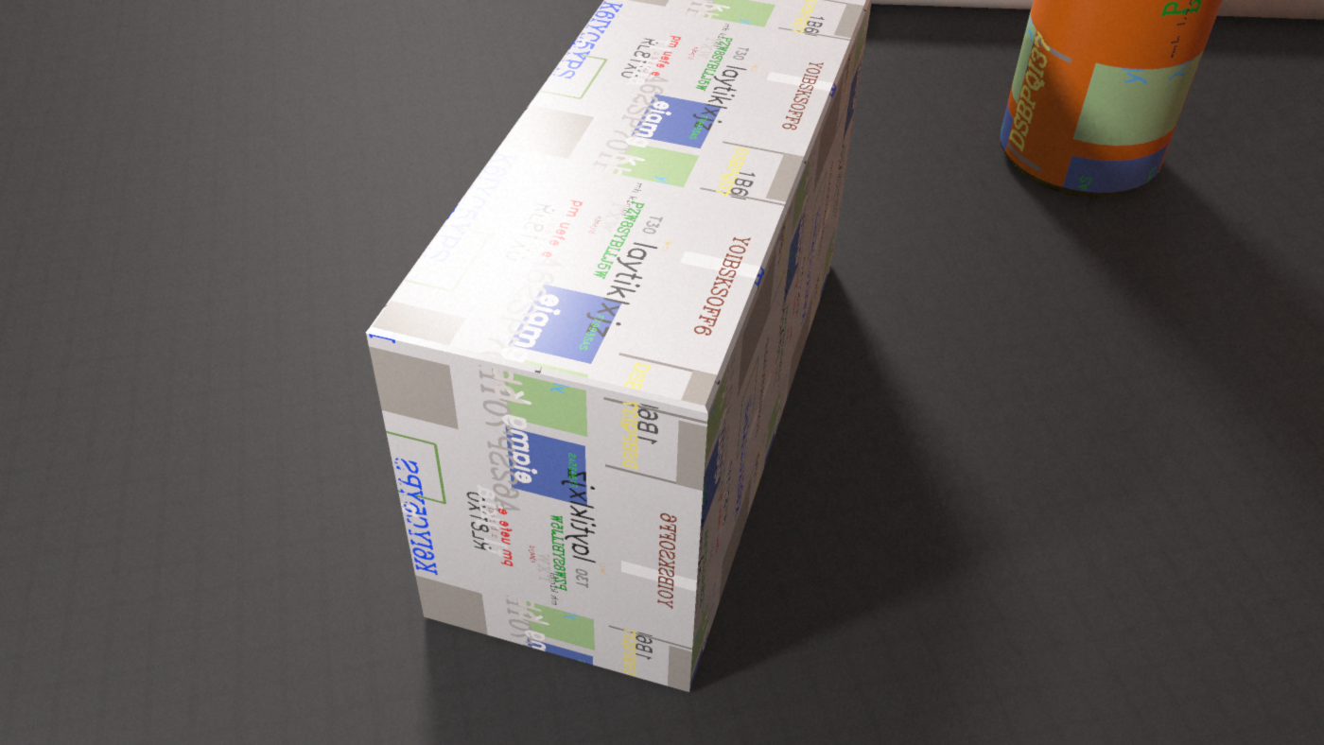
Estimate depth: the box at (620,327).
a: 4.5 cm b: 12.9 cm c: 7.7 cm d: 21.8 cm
d: 21.8 cm
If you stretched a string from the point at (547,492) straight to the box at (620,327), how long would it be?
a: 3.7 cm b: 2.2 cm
a: 3.7 cm
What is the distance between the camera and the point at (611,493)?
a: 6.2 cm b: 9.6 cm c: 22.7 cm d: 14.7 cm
c: 22.7 cm
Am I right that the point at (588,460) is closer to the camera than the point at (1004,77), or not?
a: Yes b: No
a: Yes
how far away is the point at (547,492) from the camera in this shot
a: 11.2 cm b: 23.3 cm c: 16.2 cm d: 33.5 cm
b: 23.3 cm
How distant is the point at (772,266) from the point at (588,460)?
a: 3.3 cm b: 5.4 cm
b: 5.4 cm
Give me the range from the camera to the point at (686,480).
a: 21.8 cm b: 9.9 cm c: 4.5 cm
a: 21.8 cm
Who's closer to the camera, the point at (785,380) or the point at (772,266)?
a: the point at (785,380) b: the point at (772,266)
b: the point at (772,266)
